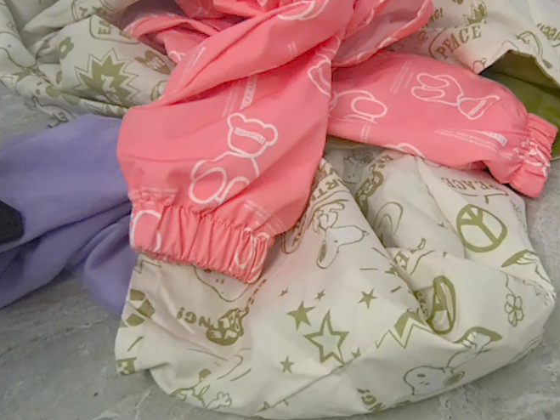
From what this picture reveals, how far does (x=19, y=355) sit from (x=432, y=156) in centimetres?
27.1

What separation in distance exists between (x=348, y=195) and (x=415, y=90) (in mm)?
127

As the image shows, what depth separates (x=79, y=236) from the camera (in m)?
0.39

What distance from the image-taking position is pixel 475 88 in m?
0.42

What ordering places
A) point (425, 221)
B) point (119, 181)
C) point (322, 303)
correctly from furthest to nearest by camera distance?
point (119, 181)
point (425, 221)
point (322, 303)

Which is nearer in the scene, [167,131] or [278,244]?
[278,244]

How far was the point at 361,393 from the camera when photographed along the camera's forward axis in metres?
0.27

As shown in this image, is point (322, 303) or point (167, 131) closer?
point (322, 303)

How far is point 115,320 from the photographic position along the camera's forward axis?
377 millimetres

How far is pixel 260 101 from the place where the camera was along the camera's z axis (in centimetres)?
36.8

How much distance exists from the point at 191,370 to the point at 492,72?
306 mm

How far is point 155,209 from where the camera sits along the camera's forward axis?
33.4 cm

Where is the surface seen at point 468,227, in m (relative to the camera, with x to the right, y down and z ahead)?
(0.111, 0.009, 0.324)

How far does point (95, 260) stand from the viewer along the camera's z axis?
0.37 m

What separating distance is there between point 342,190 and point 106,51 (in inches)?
7.53

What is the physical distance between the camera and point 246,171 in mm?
346

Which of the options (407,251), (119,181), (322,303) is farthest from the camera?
(119,181)

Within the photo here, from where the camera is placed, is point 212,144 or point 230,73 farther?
point 230,73

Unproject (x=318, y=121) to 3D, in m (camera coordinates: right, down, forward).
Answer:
(0.027, -0.051, 0.368)

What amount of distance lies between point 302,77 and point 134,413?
0.21 m

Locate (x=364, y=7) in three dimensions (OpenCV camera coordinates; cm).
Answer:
(6.1, -12.9, 40.3)

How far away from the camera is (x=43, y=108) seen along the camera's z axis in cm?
46.3

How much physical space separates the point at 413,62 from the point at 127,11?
0.21 m
